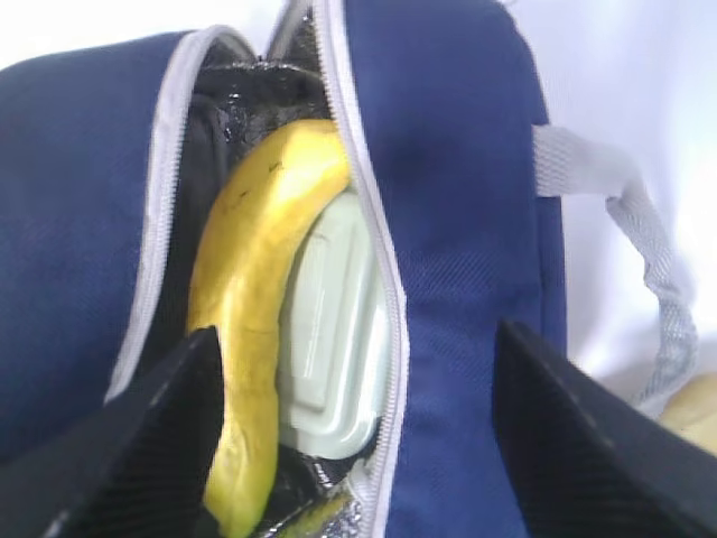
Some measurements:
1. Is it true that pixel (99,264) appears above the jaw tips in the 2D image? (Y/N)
Y.
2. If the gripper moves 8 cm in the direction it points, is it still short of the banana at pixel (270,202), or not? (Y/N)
Y
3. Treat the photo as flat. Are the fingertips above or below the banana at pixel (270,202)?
In the photo, the fingertips are below the banana at pixel (270,202).
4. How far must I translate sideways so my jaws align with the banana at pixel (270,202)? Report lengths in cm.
The arm's lateral step to align the jaws with the banana at pixel (270,202) is 3.3 cm to the left.
